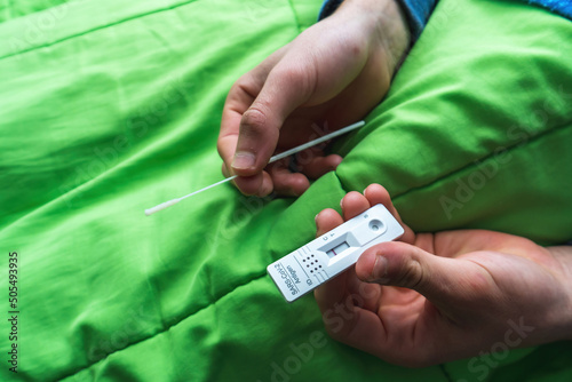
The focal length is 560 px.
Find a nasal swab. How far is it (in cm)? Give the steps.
Pixel: (271, 160)
Edge pixels: (145, 213), (363, 121)
Size in the image = √((363 - 145)² + (213 - 121)²) = 237 px
True size ≈ 13.3 cm
Depth = focal length · true size / size in the image = 560 · 13.3 / 237 = 31.4 cm
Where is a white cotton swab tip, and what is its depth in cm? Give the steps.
Pixel: (161, 206)
Edge pixels: (145, 213), (180, 199)
Size in the image = √((180 - 145)² + (213 - 199)²) = 38 px
True size ≈ 2.0 cm
Depth = focal length · true size / size in the image = 560 · 2.0 / 38 = 29.5 cm
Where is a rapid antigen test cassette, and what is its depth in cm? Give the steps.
Pixel: (333, 252)
Edge pixels: (276, 285), (392, 216)
Size in the image = √((392 - 276)² + (285 - 216)²) = 135 px
True size ≈ 6.3 cm
Depth = focal length · true size / size in the image = 560 · 6.3 / 135 = 26.1 cm
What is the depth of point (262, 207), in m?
0.312
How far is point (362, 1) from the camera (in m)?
0.366
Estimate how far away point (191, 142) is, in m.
0.355
